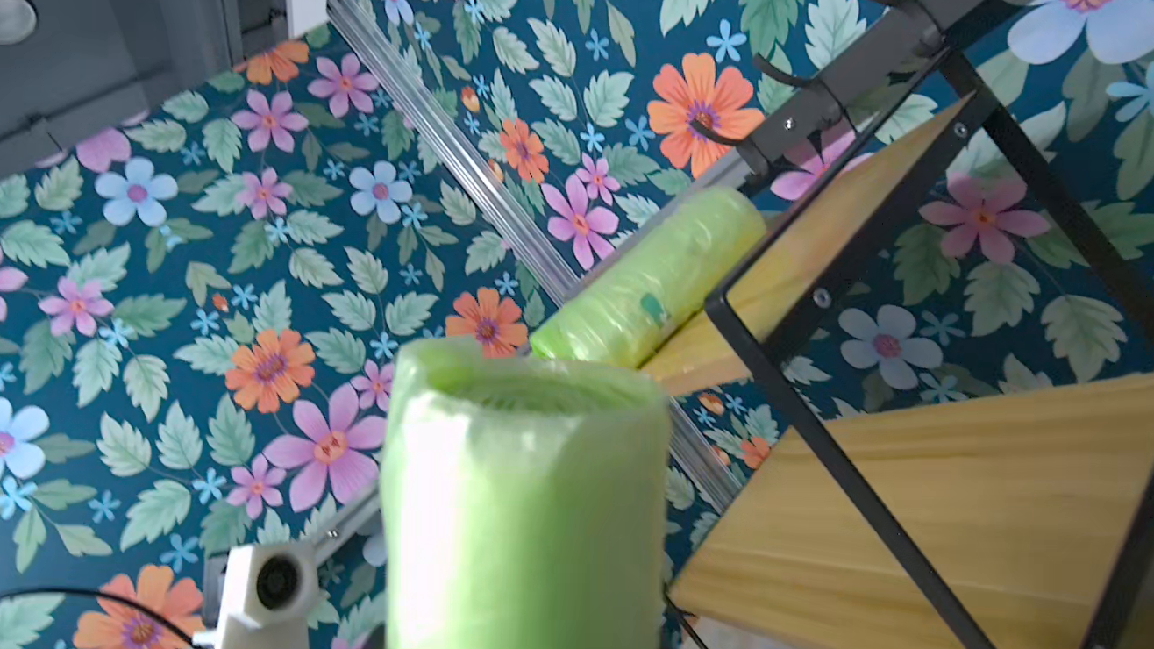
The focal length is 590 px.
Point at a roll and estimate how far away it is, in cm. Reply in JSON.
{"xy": [520, 581], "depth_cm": 6.5}
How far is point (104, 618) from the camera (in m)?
0.590
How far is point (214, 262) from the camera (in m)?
0.725
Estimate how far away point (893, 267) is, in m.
0.515
